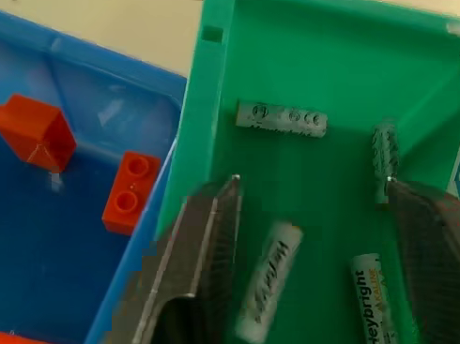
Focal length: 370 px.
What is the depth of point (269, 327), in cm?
15.0
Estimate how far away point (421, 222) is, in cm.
7.6
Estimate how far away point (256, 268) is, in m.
0.154
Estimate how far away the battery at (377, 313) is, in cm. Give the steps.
Physical span ≈ 1.2 cm
Opposite edges: (362, 317), (391, 310)
Apparent span = √((391 - 362)² + (317 - 310)²) = 30 px
Depth = focal length · physical span / apparent span = 370 · 1.2 / 30 = 14.8 cm
